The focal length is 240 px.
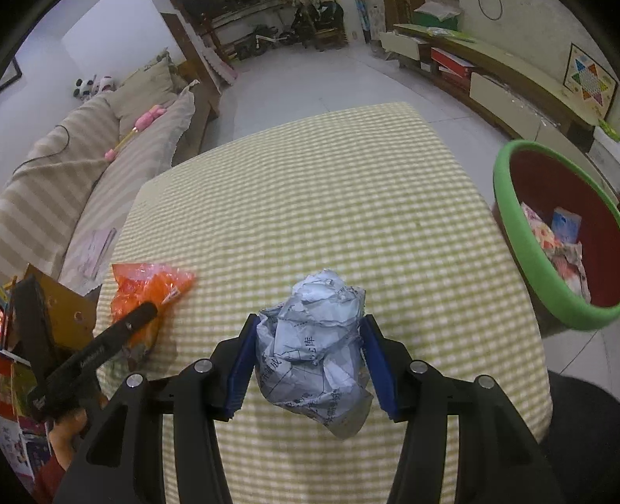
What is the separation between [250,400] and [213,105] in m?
2.099

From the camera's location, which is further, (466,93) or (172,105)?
(172,105)

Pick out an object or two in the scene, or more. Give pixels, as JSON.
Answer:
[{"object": "low cabinet", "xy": [505, 96]}, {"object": "green-rimmed red bin", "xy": [517, 241]}]

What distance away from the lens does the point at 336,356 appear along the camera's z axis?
0.302ft

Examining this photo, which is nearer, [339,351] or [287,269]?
[339,351]

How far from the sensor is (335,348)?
0.093 m

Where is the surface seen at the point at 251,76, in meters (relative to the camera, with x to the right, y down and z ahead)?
(-0.670, -2.019, 2.169)

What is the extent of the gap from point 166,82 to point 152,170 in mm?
1016

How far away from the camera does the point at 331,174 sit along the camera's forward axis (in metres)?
0.266

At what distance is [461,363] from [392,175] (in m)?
0.198

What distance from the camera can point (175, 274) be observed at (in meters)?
0.233

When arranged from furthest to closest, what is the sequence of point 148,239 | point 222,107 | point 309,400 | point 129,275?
point 222,107
point 148,239
point 129,275
point 309,400

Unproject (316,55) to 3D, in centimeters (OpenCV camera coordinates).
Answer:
(7.3, -226.9, 208.5)

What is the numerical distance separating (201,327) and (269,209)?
0.144 m

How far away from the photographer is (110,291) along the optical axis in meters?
0.274

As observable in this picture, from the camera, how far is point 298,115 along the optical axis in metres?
1.270

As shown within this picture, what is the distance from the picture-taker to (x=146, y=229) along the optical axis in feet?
1.050

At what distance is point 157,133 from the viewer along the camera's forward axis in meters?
0.811
